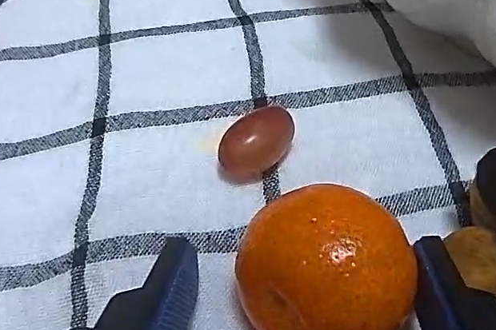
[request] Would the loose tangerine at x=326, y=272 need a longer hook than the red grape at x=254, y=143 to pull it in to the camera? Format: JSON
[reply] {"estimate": "no"}
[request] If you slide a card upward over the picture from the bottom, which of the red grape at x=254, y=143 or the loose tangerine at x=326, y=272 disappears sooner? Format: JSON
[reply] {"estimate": "the loose tangerine"}
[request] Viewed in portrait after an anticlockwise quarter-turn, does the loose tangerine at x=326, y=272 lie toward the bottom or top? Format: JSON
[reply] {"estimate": "top"}
